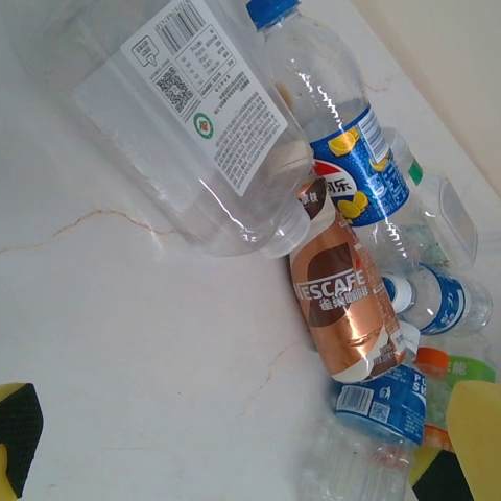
Prompt: how much to nudge the hand left or right for the white label at pixel (204, 136)
Measure in cm.
Response: Just about 1.7 cm left.

Prompt: vertical gripper-frame offset to the blue-capped bottle at pixel (340, 157)? Measure in cm.
Response: Should be 0.8 cm up.

Prompt: Determine if the blue-capped bottle at pixel (340, 157) is positioned left of the end effector.
Response: no

Prompt: Measure how far the white label at pixel (204, 136) sits above or below the gripper's centerline in the wrist view. Measure in cm.
Response: 3.7 cm up in the tool frame.

